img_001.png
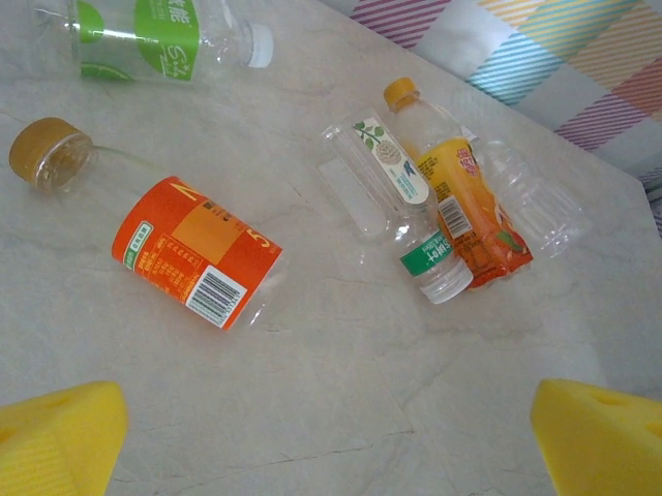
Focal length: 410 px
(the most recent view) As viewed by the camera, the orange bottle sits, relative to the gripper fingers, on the left.
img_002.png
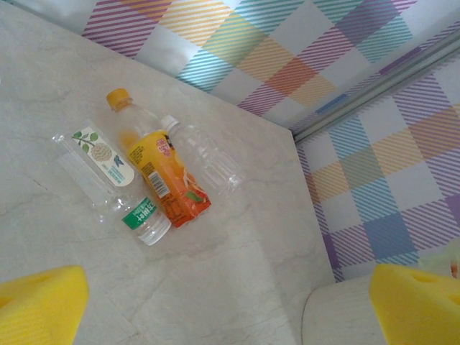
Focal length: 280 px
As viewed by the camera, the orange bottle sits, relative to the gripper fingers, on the left.
